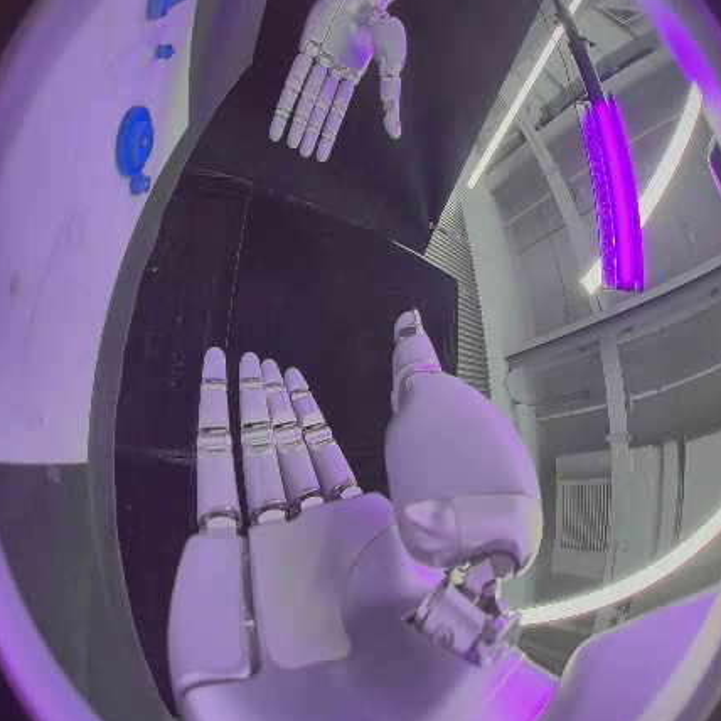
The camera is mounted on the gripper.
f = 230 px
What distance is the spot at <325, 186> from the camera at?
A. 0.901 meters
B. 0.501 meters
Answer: A
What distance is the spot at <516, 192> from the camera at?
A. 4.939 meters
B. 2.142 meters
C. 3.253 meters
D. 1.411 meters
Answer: B
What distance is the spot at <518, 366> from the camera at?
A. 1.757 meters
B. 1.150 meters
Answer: A
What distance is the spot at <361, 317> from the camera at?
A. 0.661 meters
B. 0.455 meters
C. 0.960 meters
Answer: C
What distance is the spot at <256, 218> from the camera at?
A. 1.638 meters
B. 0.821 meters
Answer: B
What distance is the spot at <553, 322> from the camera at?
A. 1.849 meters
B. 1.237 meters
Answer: A
